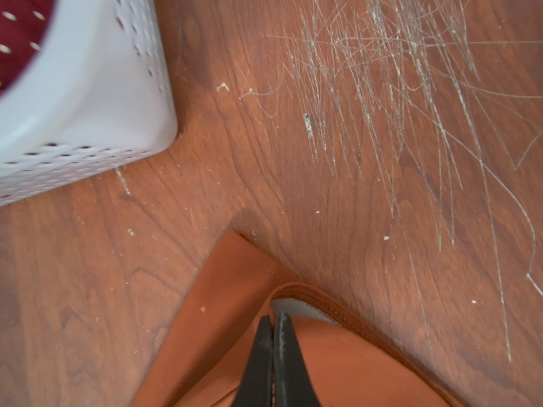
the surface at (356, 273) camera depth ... 14 cm
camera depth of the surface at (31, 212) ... 18 cm
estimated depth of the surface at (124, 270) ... 16 cm
